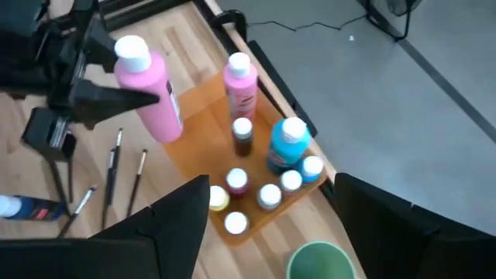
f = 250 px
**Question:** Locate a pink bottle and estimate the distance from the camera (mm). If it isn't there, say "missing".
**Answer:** (147, 77), 244 millimetres

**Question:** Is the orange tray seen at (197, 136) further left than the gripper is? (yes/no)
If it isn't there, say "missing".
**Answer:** Yes.

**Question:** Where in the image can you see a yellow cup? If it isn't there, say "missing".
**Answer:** missing

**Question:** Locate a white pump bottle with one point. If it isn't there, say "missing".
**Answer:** missing

